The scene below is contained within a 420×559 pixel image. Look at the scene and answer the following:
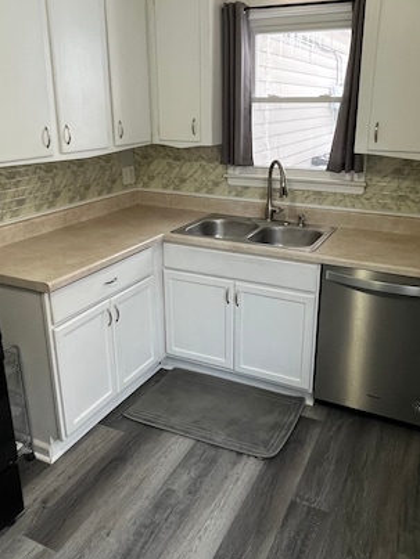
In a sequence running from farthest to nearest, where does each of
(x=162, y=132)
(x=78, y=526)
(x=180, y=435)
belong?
(x=162, y=132) > (x=180, y=435) > (x=78, y=526)

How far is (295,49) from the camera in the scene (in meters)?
2.78

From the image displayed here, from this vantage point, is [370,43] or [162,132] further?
[162,132]

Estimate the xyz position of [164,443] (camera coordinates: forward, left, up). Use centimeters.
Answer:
(246, 22, -81)

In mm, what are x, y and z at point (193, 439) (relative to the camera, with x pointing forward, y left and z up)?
(2482, 75, -796)

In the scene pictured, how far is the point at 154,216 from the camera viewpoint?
315cm

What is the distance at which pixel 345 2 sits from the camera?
8.33 feet

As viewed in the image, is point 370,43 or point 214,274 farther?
point 214,274

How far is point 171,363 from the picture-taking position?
308cm

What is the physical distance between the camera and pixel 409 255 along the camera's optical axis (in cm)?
235

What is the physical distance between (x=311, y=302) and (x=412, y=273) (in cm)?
53

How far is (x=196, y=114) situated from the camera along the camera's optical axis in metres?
2.86

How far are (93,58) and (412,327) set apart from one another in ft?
6.92

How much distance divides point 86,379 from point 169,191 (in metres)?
1.50

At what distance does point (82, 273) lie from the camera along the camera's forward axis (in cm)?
220

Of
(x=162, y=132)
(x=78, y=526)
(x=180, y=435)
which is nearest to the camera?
(x=78, y=526)

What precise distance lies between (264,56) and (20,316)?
203 centimetres

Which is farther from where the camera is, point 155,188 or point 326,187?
point 155,188

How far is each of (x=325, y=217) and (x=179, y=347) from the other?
1.18 m

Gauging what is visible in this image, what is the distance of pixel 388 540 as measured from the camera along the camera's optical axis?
189 cm

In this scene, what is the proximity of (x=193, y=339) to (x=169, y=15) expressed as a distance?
74.8 inches

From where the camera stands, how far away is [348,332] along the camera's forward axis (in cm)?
244

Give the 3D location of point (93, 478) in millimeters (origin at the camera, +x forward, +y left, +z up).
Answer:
(2250, 515, -885)
